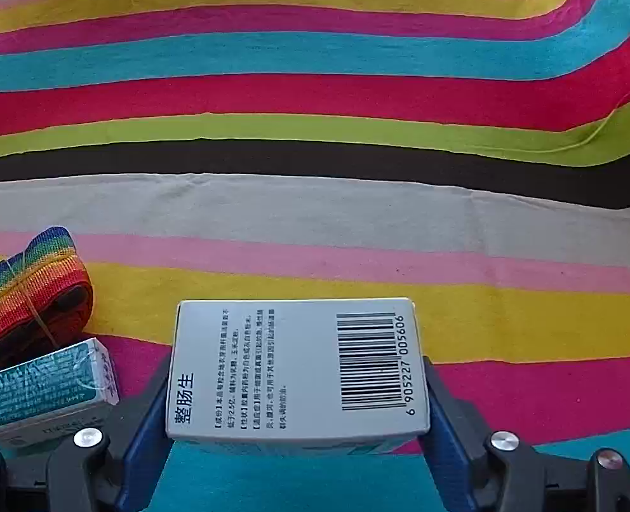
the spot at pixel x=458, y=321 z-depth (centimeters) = 18.1
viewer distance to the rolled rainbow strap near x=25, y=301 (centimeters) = 14.3
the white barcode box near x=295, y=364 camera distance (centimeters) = 8.9
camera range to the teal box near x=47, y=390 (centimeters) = 12.4
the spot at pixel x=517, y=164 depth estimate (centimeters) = 27.0
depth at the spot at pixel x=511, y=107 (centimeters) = 30.7
